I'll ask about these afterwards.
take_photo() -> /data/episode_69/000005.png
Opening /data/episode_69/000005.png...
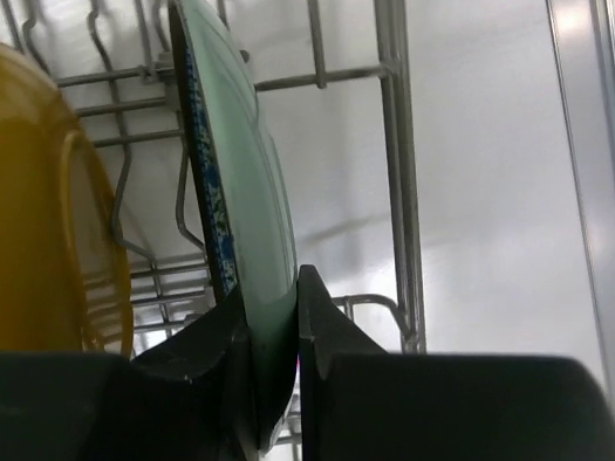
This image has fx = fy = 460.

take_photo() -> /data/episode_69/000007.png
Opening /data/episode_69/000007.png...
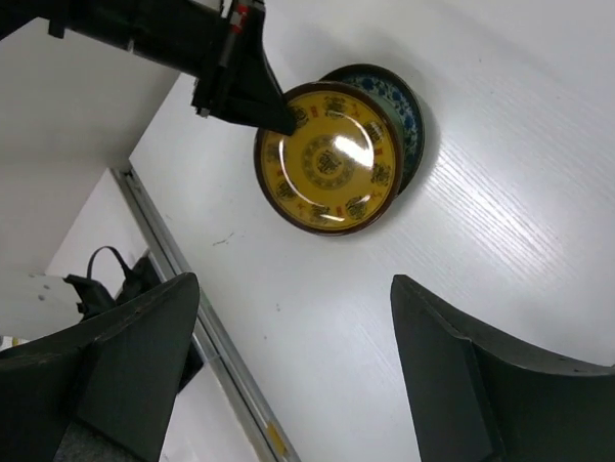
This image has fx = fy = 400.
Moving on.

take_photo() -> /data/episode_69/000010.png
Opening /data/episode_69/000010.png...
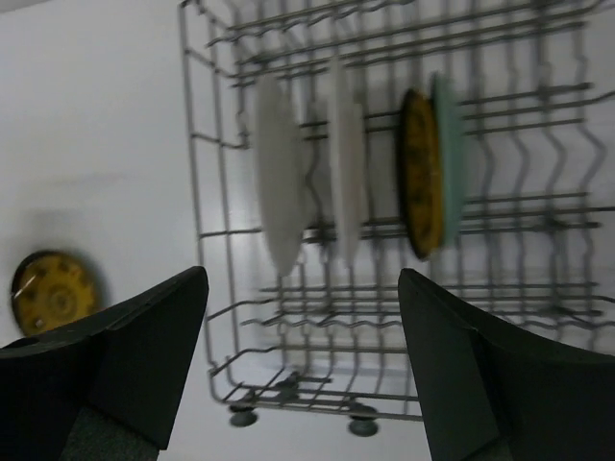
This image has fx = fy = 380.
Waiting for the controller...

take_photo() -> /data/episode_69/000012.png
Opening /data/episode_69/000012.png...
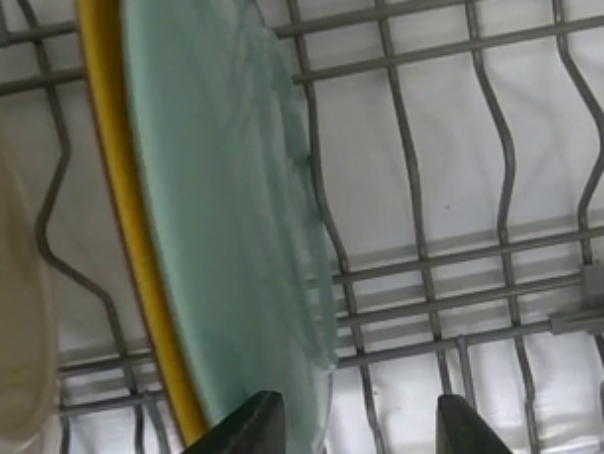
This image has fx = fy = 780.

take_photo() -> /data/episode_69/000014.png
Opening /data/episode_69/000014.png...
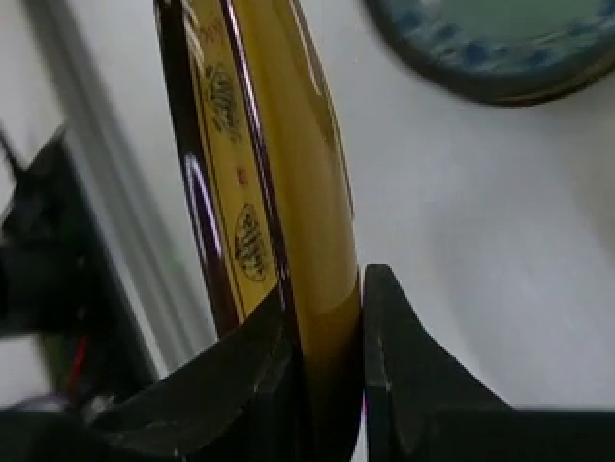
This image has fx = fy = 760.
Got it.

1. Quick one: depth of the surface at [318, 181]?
approx. 4.4 in
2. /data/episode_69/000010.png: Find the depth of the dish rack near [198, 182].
approx. 18.5 in
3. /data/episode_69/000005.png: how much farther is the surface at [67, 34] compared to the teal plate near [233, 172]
approx. 4.4 in
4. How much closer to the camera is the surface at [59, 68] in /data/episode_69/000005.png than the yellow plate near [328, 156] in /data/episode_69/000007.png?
7.7 in
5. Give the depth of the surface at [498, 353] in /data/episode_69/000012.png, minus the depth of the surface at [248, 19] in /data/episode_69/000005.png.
2.8 in
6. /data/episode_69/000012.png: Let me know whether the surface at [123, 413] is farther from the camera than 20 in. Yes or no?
no
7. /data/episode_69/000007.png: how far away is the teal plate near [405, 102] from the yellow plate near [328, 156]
approx. 3.5 in
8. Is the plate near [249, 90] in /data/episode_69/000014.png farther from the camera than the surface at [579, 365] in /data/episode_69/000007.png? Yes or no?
yes
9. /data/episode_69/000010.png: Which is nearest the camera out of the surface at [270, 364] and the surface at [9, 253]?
the surface at [270, 364]
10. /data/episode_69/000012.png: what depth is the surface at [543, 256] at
approx. 10.7 in
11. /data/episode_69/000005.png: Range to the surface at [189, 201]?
approx. 9.1 in
